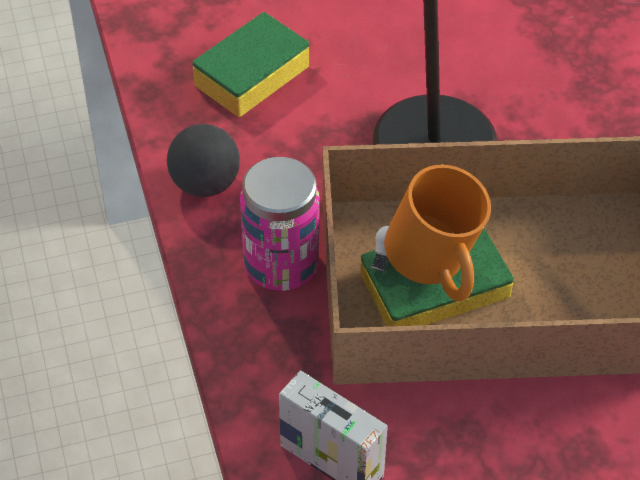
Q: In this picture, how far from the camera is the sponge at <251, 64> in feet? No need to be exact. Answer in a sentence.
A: Seen from the camera, the sponge at <251, 64> lies at a depth of 5 ft.
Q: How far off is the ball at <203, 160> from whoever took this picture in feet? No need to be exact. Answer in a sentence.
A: Looking through the camera, the ball at <203, 160> is about 4 ft away.
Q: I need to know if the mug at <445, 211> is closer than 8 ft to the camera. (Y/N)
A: Y
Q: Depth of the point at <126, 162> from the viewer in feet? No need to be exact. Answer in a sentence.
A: Relative to the camera, the point at <126, 162> sits at a depth of 7 ft.
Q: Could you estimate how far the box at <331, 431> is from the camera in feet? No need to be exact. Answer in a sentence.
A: The range from the camera to the box at <331, 431> is 4 ft.
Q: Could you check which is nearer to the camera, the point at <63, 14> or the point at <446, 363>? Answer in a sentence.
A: In the depth comparison of the point at <63, 14> and the point at <446, 363>, the closer one is the point at <446, 363>.
